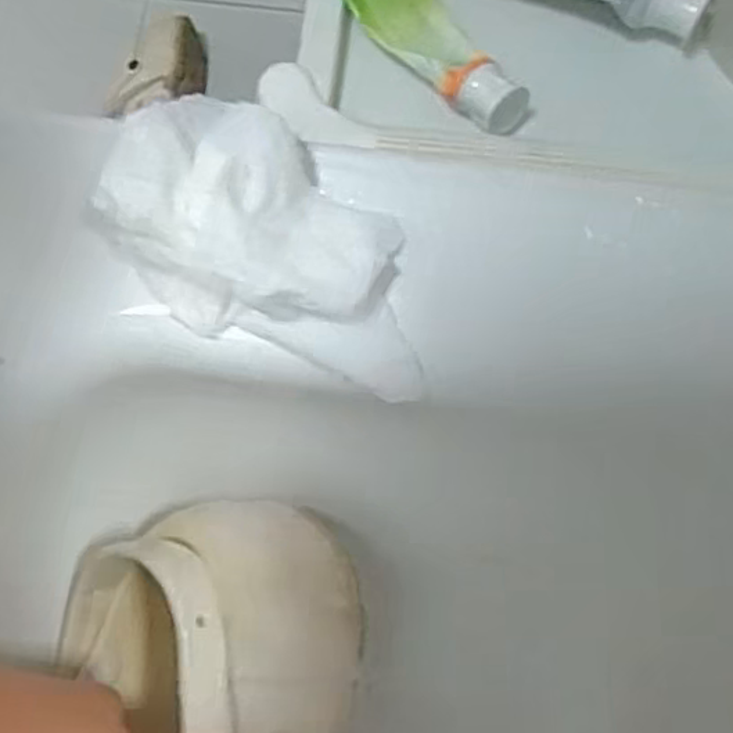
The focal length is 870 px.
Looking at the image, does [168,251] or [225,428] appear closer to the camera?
[168,251]

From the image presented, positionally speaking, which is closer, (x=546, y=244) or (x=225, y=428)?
(x=546, y=244)

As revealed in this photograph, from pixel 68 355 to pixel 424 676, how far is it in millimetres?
219

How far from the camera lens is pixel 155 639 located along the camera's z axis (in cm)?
37.0

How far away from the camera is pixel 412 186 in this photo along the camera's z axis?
0.318 metres

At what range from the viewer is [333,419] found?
0.354 meters

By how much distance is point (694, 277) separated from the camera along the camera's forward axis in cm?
32.4

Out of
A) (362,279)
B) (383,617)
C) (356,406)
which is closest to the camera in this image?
(362,279)

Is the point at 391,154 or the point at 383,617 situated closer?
the point at 391,154

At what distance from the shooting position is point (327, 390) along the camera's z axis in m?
0.330

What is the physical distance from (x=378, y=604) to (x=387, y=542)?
0.120 feet

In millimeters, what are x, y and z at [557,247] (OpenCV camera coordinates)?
(72, -45, 322)

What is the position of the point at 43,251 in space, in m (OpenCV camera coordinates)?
(-0.117, -0.042, 0.319)

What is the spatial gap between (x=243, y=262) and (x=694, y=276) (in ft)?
0.558

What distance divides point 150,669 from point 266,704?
75 millimetres

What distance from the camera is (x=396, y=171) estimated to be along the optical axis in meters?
0.321

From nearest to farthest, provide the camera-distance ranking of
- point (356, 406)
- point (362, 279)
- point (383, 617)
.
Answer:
1. point (362, 279)
2. point (356, 406)
3. point (383, 617)

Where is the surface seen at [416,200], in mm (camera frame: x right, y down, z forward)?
(18, -62, 317)

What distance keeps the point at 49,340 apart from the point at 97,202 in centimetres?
5.8

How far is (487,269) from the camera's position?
32.7cm

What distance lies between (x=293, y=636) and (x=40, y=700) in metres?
0.086

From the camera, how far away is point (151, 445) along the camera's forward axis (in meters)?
0.351

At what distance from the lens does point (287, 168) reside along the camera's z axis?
0.307 m
